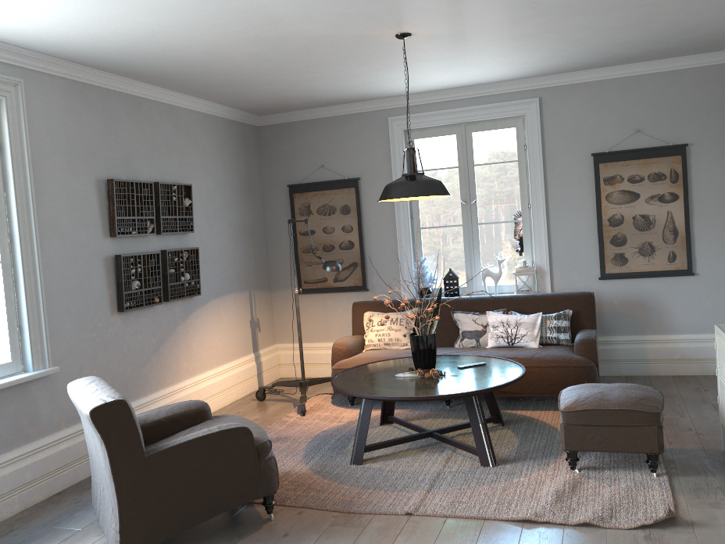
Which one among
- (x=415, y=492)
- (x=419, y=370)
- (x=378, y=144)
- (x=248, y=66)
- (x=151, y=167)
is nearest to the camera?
(x=415, y=492)

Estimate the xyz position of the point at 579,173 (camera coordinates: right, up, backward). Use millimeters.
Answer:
(1962, 894, -6240)

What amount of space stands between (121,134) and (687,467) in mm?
4395

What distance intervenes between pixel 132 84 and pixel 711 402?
4.97 m

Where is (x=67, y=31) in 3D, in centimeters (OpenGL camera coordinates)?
(-168, 137, -396)

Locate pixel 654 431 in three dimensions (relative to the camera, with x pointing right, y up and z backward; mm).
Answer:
(1579, -864, -3741)

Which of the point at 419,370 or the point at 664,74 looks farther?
the point at 664,74

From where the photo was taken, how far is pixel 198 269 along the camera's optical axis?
593cm

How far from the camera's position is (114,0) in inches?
138

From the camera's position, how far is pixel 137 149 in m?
5.34

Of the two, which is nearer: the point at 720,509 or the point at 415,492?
the point at 720,509

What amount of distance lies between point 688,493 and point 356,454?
74.9 inches

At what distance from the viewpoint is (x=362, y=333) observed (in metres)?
6.35

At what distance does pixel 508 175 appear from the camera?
649cm

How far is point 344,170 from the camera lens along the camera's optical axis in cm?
697

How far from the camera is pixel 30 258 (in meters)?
4.26

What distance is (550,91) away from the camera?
247 inches

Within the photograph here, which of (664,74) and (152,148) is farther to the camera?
(664,74)

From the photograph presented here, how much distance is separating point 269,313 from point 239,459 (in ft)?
12.6

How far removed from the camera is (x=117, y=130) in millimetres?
5126

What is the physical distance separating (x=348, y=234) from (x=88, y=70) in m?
2.97

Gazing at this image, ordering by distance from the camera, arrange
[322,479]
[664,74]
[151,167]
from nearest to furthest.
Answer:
[322,479]
[151,167]
[664,74]

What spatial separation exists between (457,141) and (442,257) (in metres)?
1.12
